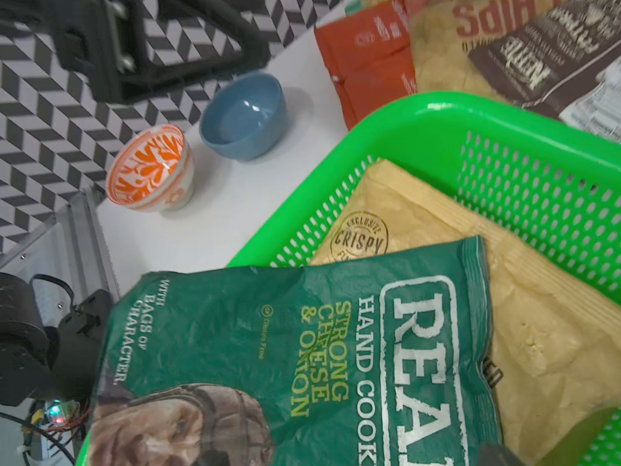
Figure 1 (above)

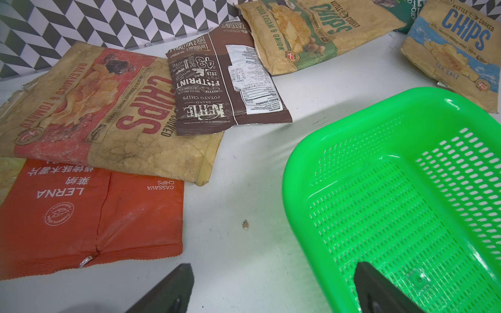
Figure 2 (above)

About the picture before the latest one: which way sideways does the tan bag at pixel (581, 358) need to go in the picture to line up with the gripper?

left

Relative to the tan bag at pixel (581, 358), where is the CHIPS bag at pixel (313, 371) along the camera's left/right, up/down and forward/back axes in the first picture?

13.7 cm to the left; 1.9 cm down; 4.6 cm forward

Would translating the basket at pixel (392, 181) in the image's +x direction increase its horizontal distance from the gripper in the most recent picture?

yes

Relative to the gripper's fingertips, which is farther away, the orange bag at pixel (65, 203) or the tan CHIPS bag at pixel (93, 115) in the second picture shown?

the tan CHIPS bag

